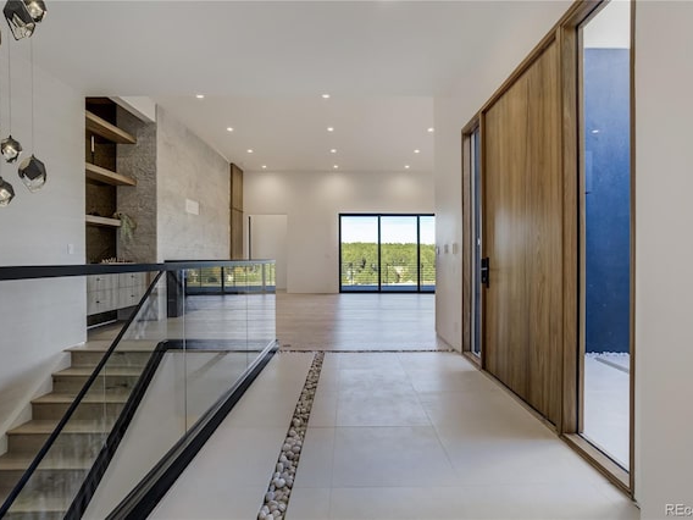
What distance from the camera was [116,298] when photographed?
2.23 metres

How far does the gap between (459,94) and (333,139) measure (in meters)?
5.08

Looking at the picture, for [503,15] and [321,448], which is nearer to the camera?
[321,448]

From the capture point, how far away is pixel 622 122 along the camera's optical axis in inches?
157

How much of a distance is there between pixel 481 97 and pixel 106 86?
4.24 metres

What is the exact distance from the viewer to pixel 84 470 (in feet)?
6.70

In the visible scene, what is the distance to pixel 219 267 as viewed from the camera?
3360mm

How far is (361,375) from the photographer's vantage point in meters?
3.66

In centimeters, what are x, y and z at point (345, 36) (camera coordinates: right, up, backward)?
(0, 196, -322)

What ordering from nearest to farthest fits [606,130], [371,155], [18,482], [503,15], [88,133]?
1. [18,482]
2. [503,15]
3. [606,130]
4. [88,133]
5. [371,155]

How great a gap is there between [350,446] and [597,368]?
3.02 meters

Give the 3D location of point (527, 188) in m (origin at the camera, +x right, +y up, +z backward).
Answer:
(1.38, 0.54, -2.78)

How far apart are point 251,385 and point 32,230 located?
9.11 feet

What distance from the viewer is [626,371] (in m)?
3.62

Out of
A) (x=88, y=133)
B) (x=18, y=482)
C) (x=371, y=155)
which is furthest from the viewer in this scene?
(x=371, y=155)

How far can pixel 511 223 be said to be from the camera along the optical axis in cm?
305

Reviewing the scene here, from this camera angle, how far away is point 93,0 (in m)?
2.77

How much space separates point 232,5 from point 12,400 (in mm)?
3157

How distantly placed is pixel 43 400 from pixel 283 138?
7507 mm

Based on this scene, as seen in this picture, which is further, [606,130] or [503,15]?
[606,130]

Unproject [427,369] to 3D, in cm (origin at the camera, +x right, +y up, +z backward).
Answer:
(85, -114, -383)

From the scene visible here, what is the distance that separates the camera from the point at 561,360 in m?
2.32

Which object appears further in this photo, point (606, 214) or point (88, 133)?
point (88, 133)
